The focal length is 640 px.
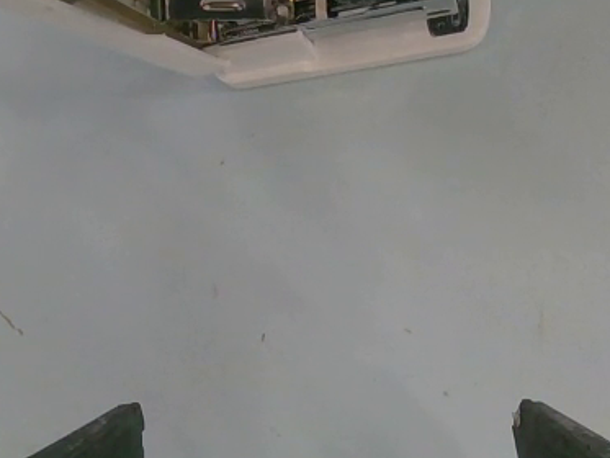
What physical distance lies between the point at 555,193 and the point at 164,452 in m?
0.178

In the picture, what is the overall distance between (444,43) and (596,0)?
5.3 centimetres

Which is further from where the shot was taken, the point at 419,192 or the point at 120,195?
the point at 120,195

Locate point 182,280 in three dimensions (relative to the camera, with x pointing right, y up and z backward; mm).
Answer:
(-49, -21, -258)

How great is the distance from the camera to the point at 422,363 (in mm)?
223

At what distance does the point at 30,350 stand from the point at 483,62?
0.721ft

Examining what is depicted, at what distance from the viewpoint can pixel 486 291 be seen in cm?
21.9

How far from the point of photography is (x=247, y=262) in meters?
0.250

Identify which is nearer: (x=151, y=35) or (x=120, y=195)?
(x=151, y=35)

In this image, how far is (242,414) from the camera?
24.3 cm

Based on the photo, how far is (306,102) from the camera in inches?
9.87

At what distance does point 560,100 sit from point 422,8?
0.186 feet

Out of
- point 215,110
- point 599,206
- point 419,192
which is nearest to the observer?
point 599,206

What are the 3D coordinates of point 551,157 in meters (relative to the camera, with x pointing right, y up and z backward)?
(0.085, 0.024, -0.218)

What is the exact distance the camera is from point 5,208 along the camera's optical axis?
0.957ft

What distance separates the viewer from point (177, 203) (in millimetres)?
263

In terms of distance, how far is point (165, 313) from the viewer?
10.20 inches

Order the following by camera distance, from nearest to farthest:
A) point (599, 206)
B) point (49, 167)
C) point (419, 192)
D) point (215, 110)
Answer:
point (599, 206) → point (419, 192) → point (215, 110) → point (49, 167)

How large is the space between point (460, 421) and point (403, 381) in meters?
0.024

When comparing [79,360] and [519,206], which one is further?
[79,360]

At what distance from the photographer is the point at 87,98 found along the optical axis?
284 millimetres

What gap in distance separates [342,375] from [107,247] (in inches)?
4.49

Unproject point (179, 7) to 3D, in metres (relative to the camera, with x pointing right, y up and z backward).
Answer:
(-0.042, 0.073, -0.222)
